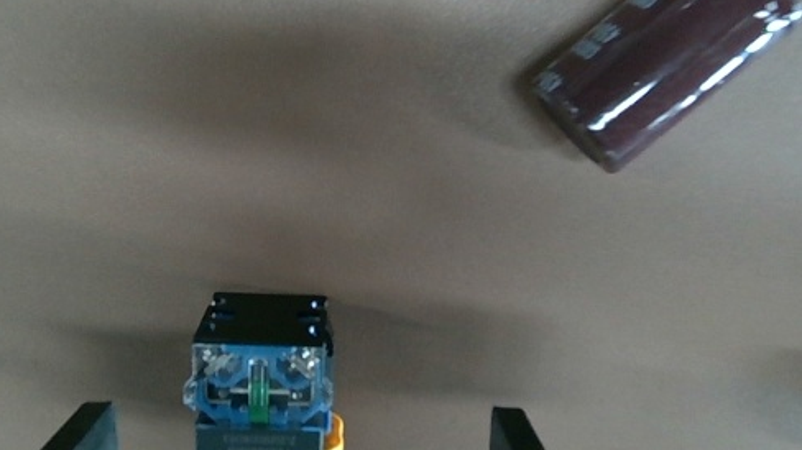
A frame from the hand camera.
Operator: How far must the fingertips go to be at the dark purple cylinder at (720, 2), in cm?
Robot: Roughly 13.8 cm.
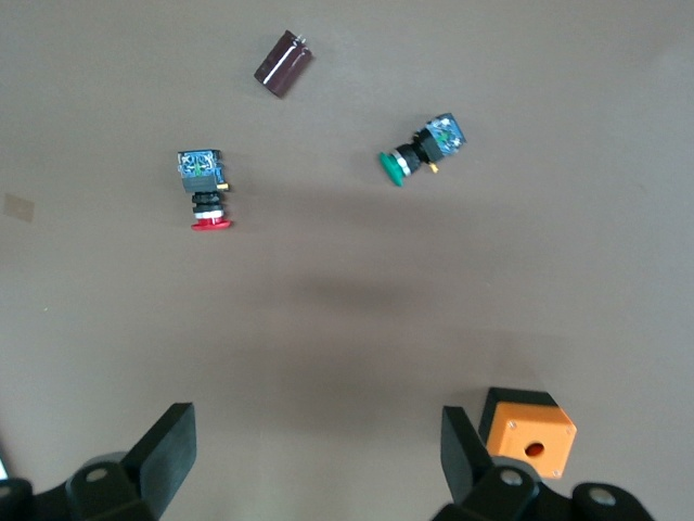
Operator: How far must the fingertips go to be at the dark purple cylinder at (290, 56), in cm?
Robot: Roughly 32.6 cm.
